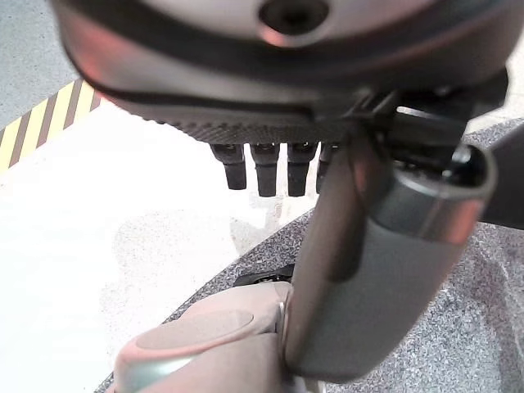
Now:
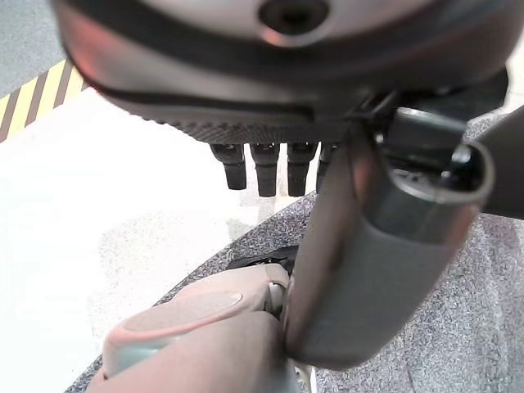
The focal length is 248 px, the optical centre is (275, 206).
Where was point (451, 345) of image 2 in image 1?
[468, 360]
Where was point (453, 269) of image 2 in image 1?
[467, 281]
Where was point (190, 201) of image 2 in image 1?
[197, 217]
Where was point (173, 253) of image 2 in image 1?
[180, 269]
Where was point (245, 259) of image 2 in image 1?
[252, 275]
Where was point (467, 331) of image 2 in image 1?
[485, 345]
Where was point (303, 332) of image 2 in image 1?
on the gripper
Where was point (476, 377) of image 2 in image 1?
out of view
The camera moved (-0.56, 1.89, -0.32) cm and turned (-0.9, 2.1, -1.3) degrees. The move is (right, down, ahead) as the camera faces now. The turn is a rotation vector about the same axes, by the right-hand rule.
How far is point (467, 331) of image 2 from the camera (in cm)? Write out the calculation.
Match in image 1: (485, 345)
Lens distortion: small
Without the rotation = (485, 345) rotated by (0.9, -2.1, 1.3) degrees = (465, 340)
Parallax in y = 340 - 331 = 9 px, too small to triangulate
Estimated depth ≈ 47.1 cm
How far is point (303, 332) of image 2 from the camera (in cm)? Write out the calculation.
Match in image 1: it moves with the camera, so can't triangulate
Estimated depth ≈ 8.3 cm
